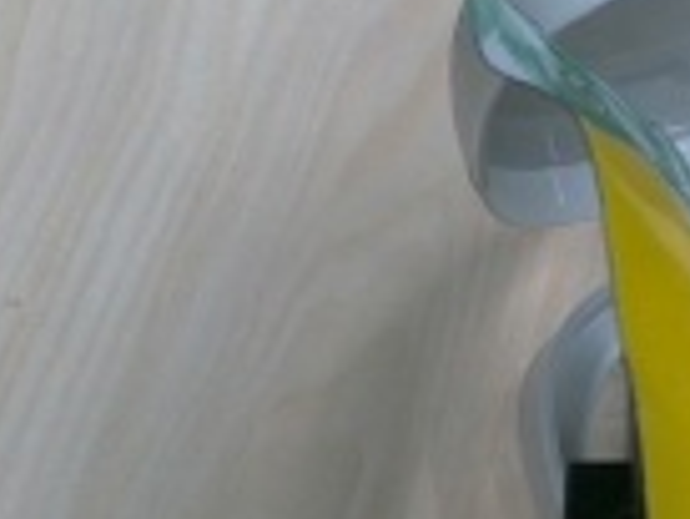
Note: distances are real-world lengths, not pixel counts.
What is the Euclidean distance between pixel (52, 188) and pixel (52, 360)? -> 0.042 metres
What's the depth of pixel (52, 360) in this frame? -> 0.284 metres
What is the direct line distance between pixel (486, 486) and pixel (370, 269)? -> 0.061 metres
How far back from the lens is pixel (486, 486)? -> 0.266 metres
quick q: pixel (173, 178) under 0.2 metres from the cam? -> no
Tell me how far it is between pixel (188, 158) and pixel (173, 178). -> 0.006 metres
